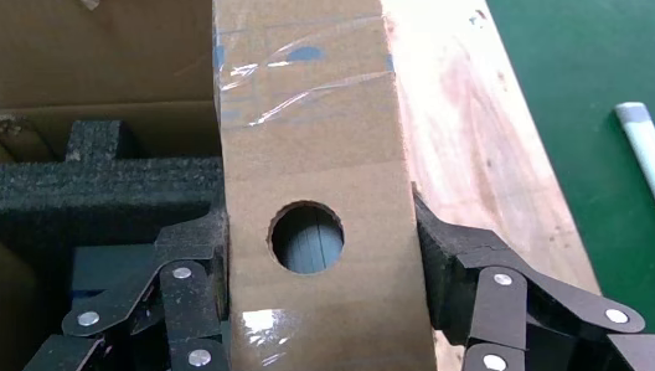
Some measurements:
(1) The surface at column 397, row 17 or the black foam at pixel column 91, row 197, which one's closer?
Solution: black foam at pixel column 91, row 197
(2) Of the surface at column 422, row 25 and the surface at column 181, row 143, which has the smaller depth?
Solution: surface at column 181, row 143
(3) From where the camera stands, is the surface at column 478, row 197 or the surface at column 142, row 80 closer?
Solution: surface at column 142, row 80
(4) Tell me how far it is between the black foam at pixel column 91, row 197 and the surface at column 26, row 125. Give it in cm. Roughly is fine.
Solution: 10
